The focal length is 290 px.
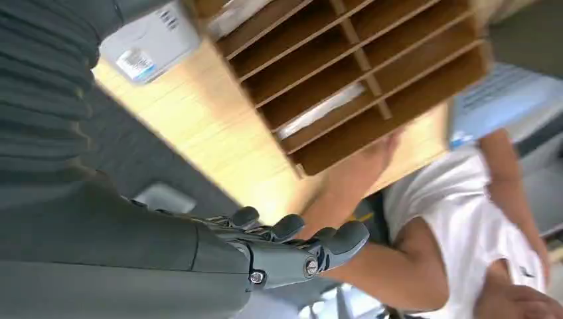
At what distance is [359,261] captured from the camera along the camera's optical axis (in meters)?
0.580

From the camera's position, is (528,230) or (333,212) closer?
(333,212)

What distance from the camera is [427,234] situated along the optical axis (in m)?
0.672

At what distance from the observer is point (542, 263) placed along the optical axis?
70.1 centimetres

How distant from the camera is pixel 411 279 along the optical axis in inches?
23.69

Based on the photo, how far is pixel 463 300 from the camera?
61.2cm

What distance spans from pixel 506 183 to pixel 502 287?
0.985 ft

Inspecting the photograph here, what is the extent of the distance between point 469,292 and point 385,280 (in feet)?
0.650

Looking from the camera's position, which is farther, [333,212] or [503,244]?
[503,244]

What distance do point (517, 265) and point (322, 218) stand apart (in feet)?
1.705

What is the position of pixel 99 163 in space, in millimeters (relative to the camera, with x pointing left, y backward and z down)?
(800, -1247, 7)

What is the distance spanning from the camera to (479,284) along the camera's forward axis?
61.9cm

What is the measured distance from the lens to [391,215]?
30.70 inches

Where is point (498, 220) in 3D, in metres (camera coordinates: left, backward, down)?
(-0.528, -0.694, 0.143)

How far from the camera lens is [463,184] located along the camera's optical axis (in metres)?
0.726

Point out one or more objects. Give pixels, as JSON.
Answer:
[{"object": "sensor", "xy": [149, 40]}, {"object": "organizer", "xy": [346, 80]}]

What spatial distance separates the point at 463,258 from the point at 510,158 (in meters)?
0.330
